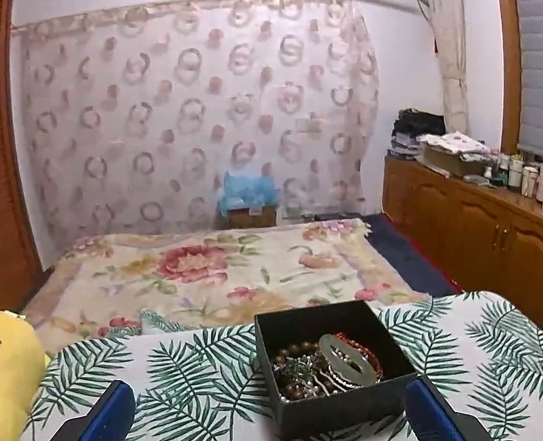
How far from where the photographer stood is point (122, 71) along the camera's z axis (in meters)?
1.808

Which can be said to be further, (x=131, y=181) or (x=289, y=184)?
(x=289, y=184)

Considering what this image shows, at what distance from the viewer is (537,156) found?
4.912ft

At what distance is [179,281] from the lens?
110.5 centimetres

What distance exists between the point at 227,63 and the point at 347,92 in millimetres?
794

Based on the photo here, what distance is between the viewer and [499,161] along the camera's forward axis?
160.4 cm

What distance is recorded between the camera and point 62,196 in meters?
1.931

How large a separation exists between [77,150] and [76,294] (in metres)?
1.304

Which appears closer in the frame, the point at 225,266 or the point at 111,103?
the point at 225,266

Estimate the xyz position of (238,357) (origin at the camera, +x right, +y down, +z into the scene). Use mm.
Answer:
(-38, 154, 360)

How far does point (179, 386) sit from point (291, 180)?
78.27 inches

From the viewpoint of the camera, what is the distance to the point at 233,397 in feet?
0.998

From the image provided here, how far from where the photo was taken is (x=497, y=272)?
133.5cm

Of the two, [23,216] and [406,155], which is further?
[406,155]

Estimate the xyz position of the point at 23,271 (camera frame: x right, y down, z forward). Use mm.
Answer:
(-933, 144, 1013)

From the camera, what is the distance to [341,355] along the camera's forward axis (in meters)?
0.334

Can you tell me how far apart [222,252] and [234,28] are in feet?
4.807

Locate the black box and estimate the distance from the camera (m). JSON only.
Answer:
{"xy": [340, 407], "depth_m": 0.247}
